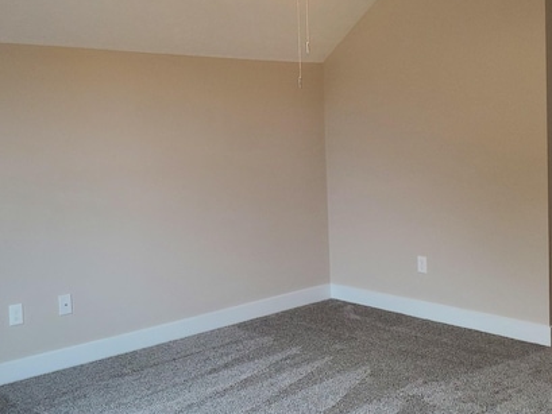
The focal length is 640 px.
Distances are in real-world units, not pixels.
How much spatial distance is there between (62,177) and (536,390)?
2806mm

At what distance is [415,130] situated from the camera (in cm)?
440

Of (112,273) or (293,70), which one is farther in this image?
(293,70)

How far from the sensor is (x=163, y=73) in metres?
4.10

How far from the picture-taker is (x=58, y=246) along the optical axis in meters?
3.74

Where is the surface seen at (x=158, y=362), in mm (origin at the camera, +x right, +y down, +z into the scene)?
(-692, 911, 3823)

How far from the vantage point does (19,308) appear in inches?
142

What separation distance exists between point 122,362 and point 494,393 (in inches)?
82.7

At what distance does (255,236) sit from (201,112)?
1.00 metres

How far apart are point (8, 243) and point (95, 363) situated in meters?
0.88

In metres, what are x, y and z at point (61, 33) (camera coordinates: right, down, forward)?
(-1.21, -0.99, 3.55)

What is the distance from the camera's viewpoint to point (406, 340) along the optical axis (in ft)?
13.2

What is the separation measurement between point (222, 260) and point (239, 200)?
446mm

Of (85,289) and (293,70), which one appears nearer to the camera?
(85,289)

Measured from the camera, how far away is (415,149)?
4421mm

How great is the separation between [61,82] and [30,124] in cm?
31

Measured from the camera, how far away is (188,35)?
4031 mm

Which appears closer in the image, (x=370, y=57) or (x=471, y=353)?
(x=471, y=353)

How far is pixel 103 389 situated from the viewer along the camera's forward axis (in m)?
3.45

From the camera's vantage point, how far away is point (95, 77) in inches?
150

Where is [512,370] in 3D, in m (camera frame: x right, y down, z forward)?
(1.27, 0.87, 3.47)
